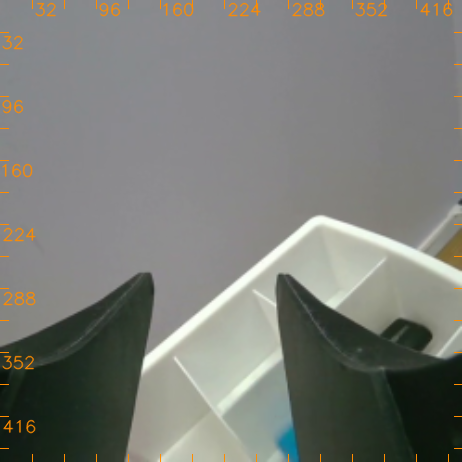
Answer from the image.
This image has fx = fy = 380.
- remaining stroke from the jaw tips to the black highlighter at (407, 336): 1.5 cm
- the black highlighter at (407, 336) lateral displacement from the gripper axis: 11.1 cm right
